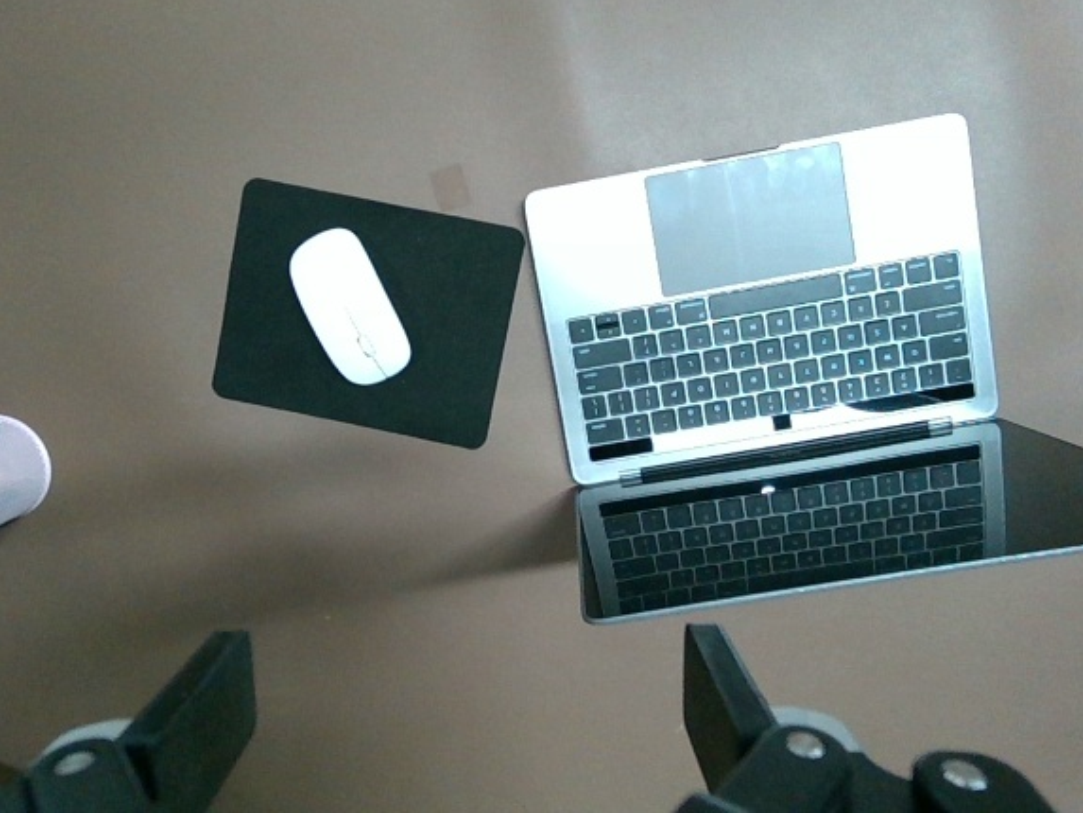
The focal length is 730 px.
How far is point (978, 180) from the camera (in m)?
0.497
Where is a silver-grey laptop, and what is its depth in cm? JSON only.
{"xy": [779, 303], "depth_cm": 50.6}
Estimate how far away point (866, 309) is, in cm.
50.4
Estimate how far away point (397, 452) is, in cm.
53.8
